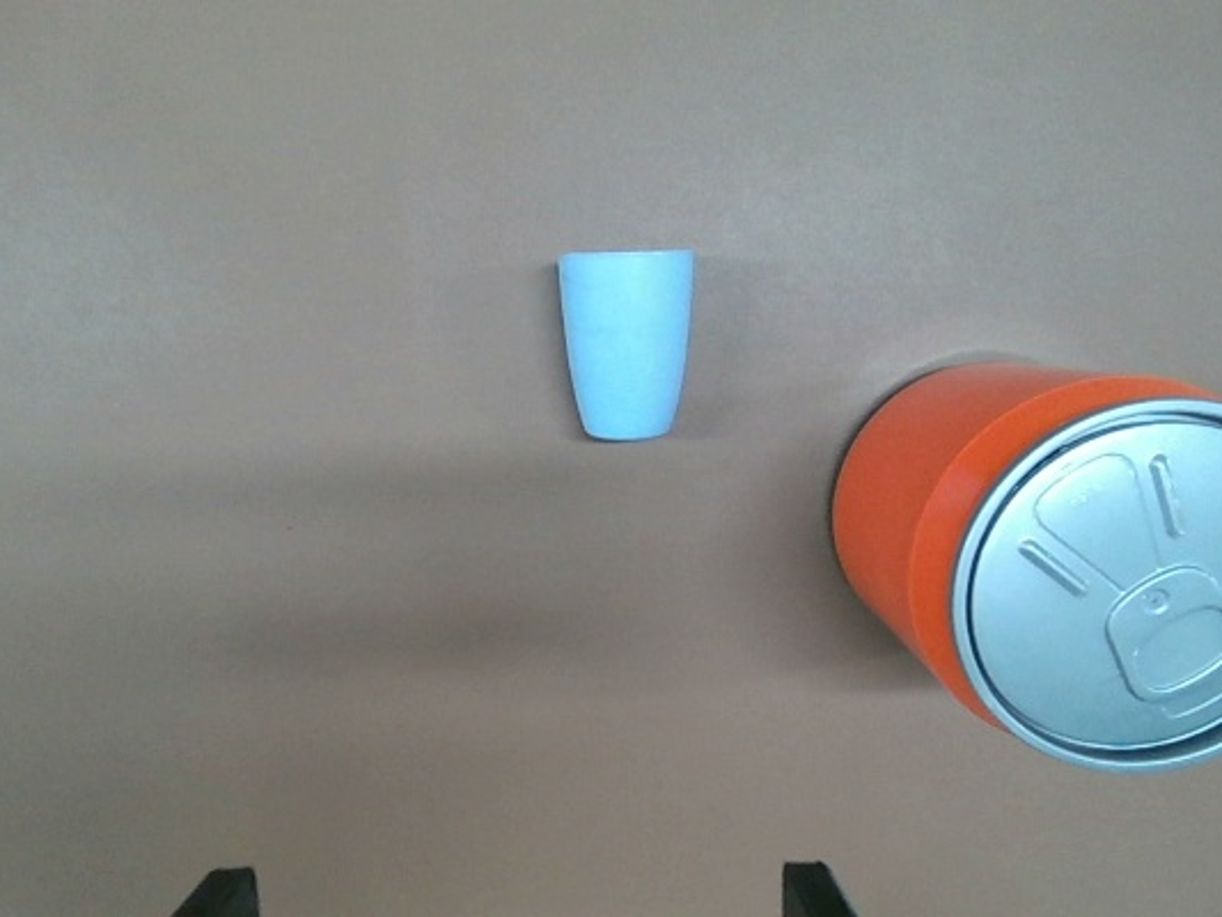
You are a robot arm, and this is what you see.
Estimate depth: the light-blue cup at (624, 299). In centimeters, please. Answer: 48.6 centimeters.
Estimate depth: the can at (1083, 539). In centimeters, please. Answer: 36.9 centimeters.
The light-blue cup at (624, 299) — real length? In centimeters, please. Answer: 10.6 centimeters.
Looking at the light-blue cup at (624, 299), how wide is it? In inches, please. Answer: 2.7 inches.
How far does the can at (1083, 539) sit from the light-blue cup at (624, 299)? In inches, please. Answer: 10.1 inches.
